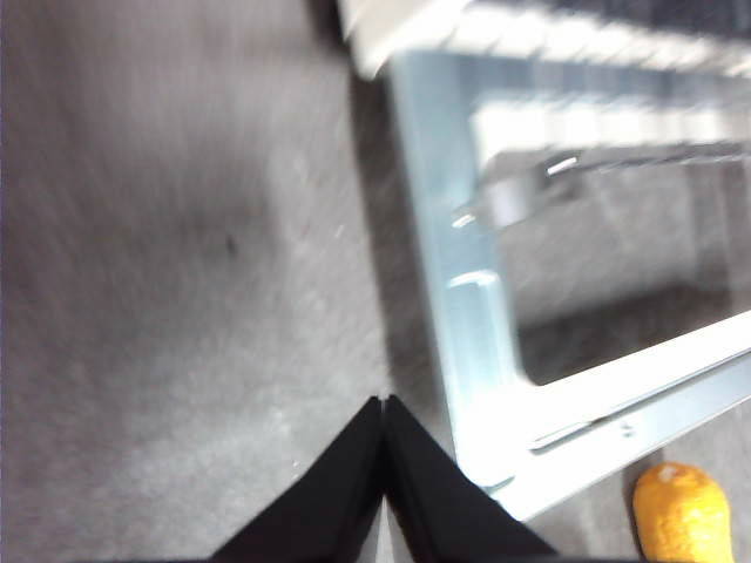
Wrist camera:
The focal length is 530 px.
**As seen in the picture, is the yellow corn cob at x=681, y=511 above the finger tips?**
No.

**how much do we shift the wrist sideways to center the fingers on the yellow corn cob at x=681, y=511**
Centering the tool tip on the yellow corn cob at x=681, y=511 calls for a sideways translation of 142 mm to the right.

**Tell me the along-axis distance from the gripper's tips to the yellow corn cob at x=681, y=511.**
Counting only the direction the gripper points, the yellow corn cob at x=681, y=511 is ahead of the jaw tips by 97 mm.

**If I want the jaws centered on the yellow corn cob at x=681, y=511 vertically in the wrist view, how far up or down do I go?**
For the arm to point straight at the yellow corn cob at x=681, y=511, its up/down shift in the gripper's own frame is 123 mm down.

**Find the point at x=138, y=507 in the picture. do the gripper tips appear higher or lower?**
In the picture, the gripper tips appear higher than the point at x=138, y=507.

